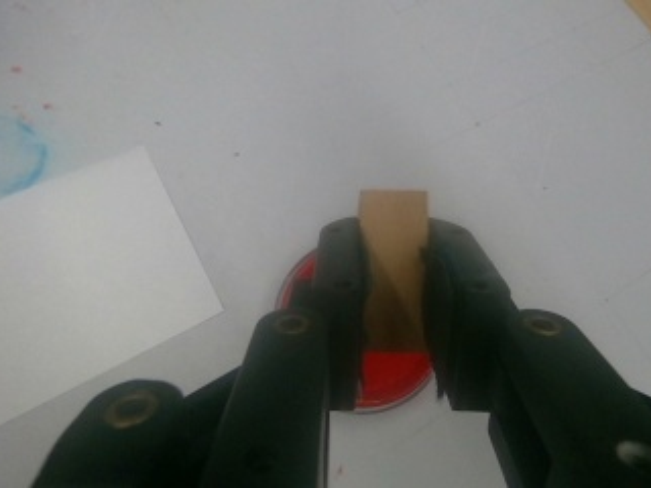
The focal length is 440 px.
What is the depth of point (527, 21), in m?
0.286
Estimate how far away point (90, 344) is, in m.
0.197
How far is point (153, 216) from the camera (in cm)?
21.8
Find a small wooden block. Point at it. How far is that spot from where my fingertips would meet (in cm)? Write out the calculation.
Where the fingertips would meet: pixel (390, 269), depth ≈ 11.2 cm
Small wooden block: pixel (393, 210), depth ≈ 9.7 cm
Ahead = object depth - fingertip depth = 9.7 - 11.2 = -1.5 cm
Right of the fingertips ≈ 0.0 cm
Down from the fingertips ≈ -1.4 cm
Distance = sqrt(ahead^2 + right^2 + down^2) = sqrt((-1.5)^2 + 0.0^2 + (-1.4)^2) = 2.1 cm
